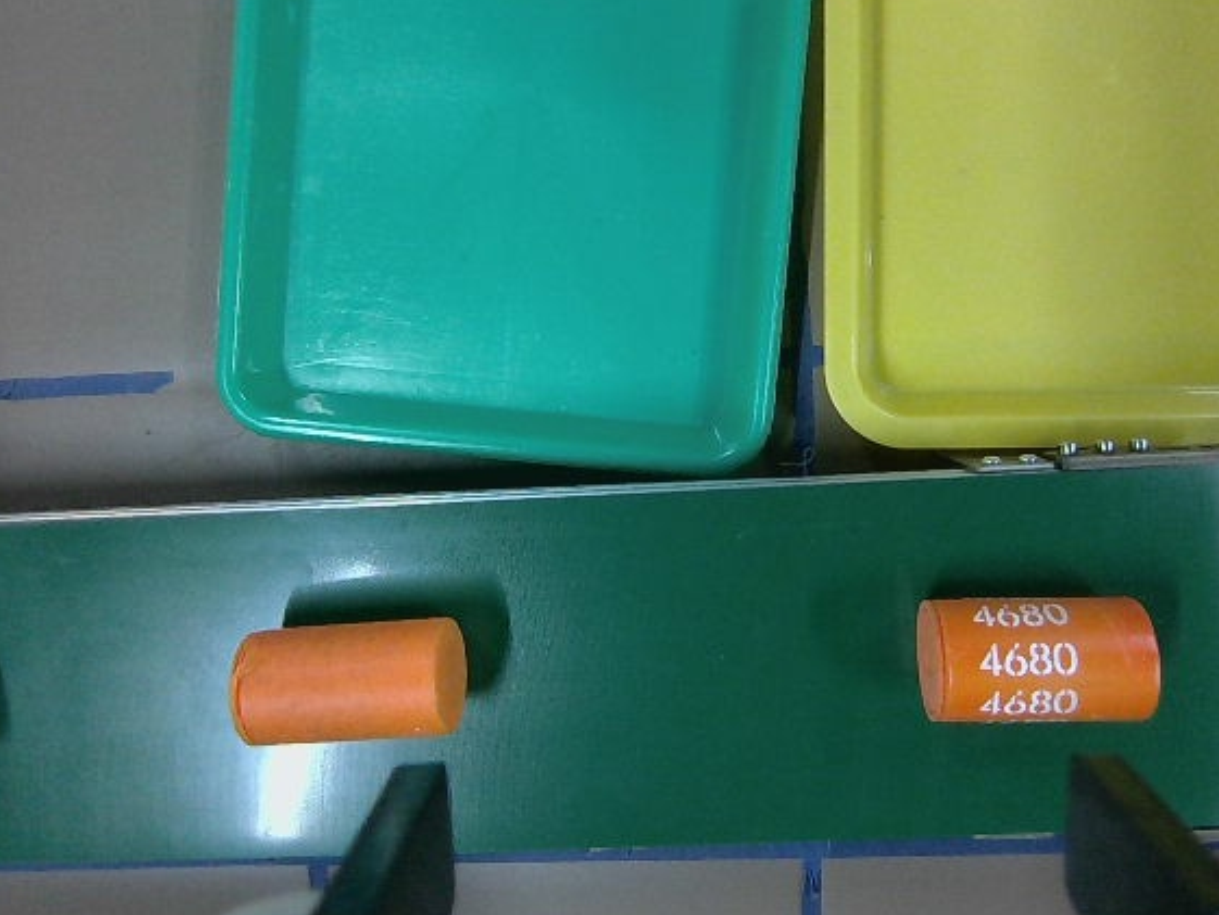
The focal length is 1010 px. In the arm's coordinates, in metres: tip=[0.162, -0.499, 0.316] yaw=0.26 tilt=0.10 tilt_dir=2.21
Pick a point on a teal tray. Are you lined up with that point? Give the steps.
Teal tray: at (513, 155)
Spot straight below the gripper: (732, 550)
Gap right in the image ≈ -0.098 m
Gap up in the image ≈ 0.176 m
Image right, in the arm's axes = (cos(yaw), sin(yaw)) = (cos(0.26), sin(0.26)) = (0.966, 0.257)
Image up, in the arm's axes = (-sin(yaw), cos(yaw)) = (-0.257, 0.966)
Move = gap right * image right + gap up * image up = -0.098 * (0.966, 0.257) + 0.176 * (-0.257, 0.966) = (-0.140, 0.145) m
Goal = tip + move = (0.162, -0.499) + (-0.140, 0.145) = (0.022, -0.354) m
Distance to move = sqrt((-0.140)^2 + 0.145^2) = 0.202 m
Lined up (within 0.02 m)? 0.202 >= 0.02, so no
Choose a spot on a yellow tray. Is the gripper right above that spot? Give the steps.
Yellow tray: at (1098, 101)
Spot straight below the gripper: (732, 550)
Gap right in the image ≈ 0.168 m
Gap up in the image ≈ 0.193 m
Image right, in the arm's axes = (cos(yaw), sin(yaw)) = (cos(0.26), sin(0.26)) = (0.966, 0.257)
Image up, in the arm's axes = (-sin(yaw), cos(yaw)) = (-0.257, 0.966)
Move = gap right * image right + gap up * image up = 0.168 * (0.966, 0.257) + 0.193 * (-0.257, 0.966) = (0.113, 0.230) m
Goal = tip + move = (0.162, -0.499) + (0.113, 0.230) = (0.275, -0.269) m
Distance to move = sqrt(0.113^2 + 0.230^2) = 0.256 m
Lined up (within 0.02 m)? 0.256 >= 0.02, so no
